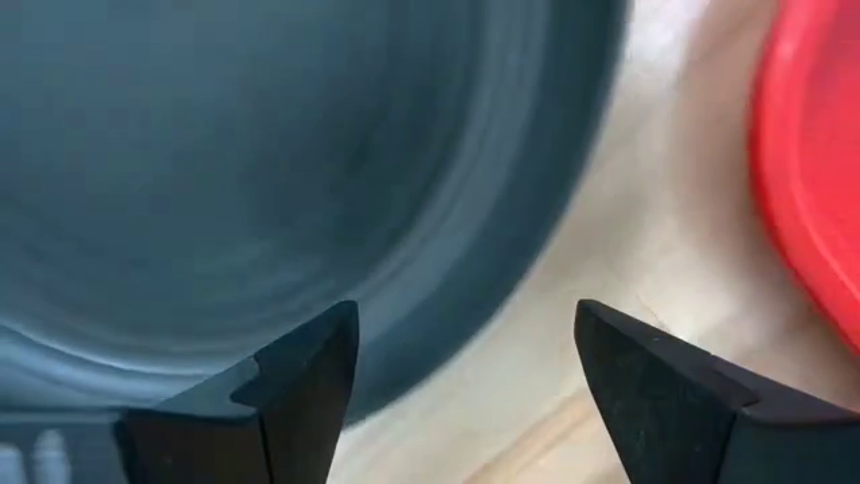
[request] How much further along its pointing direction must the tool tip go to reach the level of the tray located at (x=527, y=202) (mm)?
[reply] 36 millimeters.
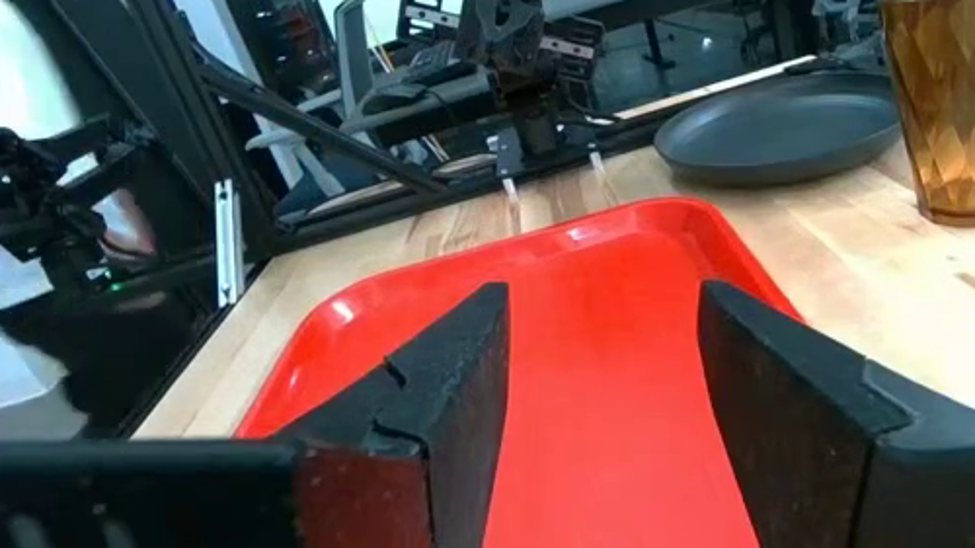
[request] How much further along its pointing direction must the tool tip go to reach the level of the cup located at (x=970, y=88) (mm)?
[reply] 296 millimeters.
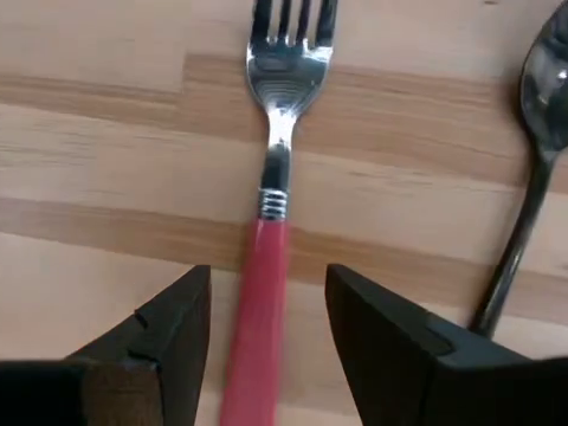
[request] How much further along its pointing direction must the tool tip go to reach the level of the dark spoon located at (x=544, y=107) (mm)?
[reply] 32 millimeters.
